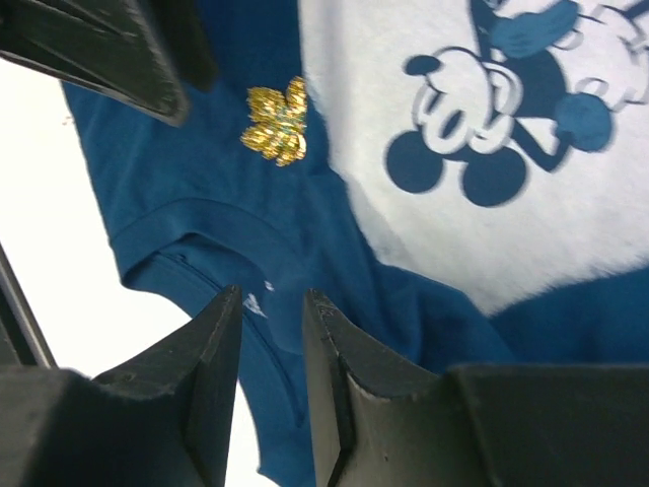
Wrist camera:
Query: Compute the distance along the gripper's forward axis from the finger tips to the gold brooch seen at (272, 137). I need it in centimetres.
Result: 10.3
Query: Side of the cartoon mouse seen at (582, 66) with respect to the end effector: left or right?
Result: right
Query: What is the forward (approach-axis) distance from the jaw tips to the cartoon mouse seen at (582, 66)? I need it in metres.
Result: 0.080
